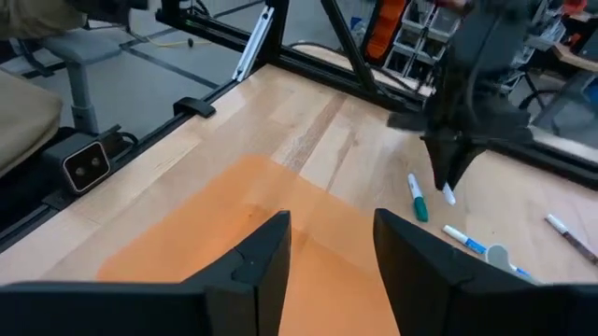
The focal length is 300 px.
TCP advance needed to reach the teal-capped marker: 25.9 cm
side shift to align with the teal-capped marker: 14.8 cm right
